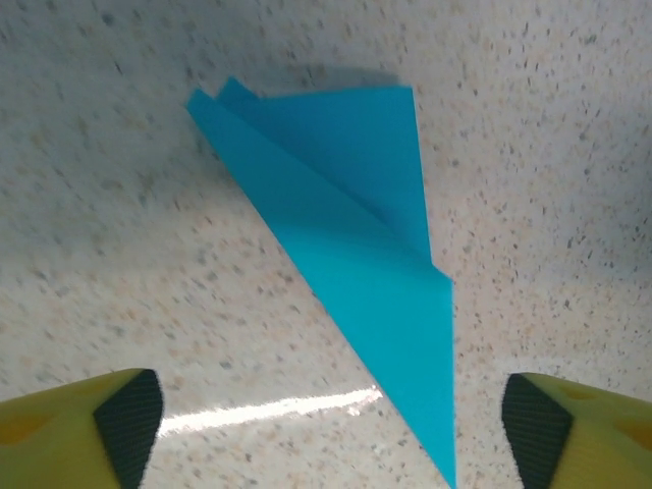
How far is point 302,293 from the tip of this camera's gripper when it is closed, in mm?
68

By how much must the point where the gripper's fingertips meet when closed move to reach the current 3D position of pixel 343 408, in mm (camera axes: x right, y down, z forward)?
(6, 37, 79)

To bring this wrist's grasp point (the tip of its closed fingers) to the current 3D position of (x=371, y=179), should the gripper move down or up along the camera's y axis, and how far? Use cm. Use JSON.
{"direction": "up", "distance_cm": 6.0}

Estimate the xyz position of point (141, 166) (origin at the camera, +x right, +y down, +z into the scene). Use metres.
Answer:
(-0.062, -0.026, 0.133)

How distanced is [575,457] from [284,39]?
145 mm

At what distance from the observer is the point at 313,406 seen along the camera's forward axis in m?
0.17

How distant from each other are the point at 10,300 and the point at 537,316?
0.729ft

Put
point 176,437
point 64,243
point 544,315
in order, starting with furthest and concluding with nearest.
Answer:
point 544,315 > point 176,437 > point 64,243

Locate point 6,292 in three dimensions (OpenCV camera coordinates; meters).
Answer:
(-0.103, 0.016, 0.126)

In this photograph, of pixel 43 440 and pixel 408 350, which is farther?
pixel 408 350

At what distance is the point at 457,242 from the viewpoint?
178mm

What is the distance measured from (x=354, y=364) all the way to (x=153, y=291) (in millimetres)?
86

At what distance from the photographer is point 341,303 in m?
0.15

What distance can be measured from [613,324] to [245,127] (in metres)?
0.22

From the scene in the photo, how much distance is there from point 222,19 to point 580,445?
0.499 feet

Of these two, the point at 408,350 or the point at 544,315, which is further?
the point at 544,315

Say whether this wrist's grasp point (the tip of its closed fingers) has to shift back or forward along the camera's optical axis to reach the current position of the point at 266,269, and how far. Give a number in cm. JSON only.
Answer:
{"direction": "forward", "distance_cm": 5.9}

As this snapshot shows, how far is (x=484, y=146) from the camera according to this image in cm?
17.5

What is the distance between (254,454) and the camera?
0.16 metres

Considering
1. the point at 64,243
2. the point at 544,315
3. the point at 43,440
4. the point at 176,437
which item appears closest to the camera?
the point at 43,440

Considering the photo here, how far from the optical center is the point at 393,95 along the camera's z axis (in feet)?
0.51

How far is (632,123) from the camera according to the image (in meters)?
0.20

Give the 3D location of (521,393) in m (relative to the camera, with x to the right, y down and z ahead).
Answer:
(0.043, 0.033, 0.088)

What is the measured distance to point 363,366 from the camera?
0.565ft

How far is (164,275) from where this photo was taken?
141 mm

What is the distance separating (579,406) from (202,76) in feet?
0.46
